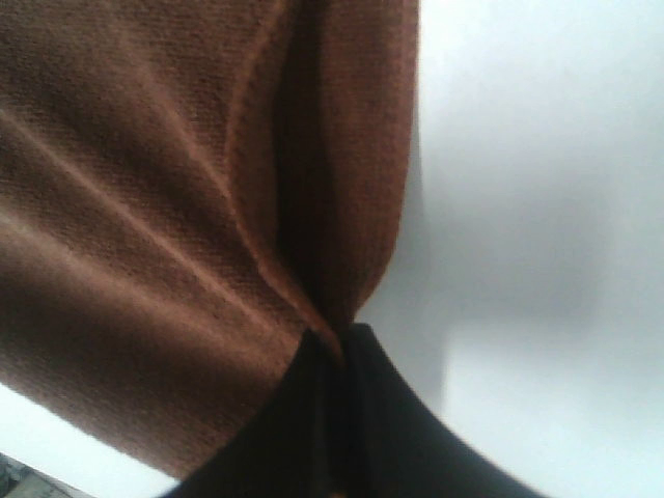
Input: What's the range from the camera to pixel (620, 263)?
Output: Pixel (620, 263) sits about 10.4 centimetres away.
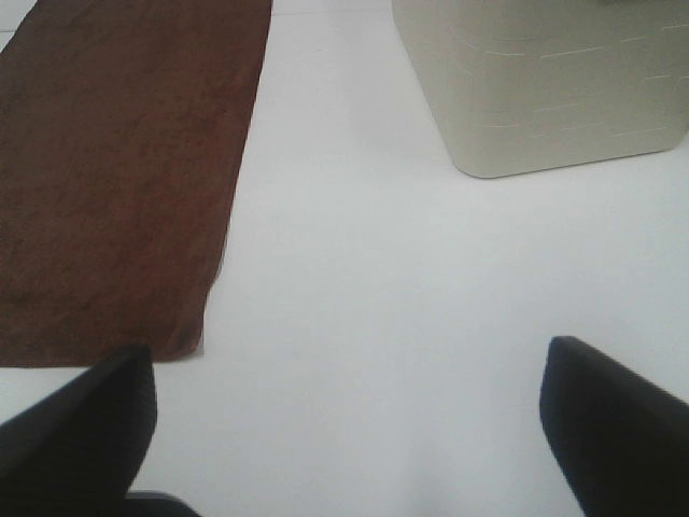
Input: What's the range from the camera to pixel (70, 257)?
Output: Pixel (70, 257) sits about 45.3 centimetres away.
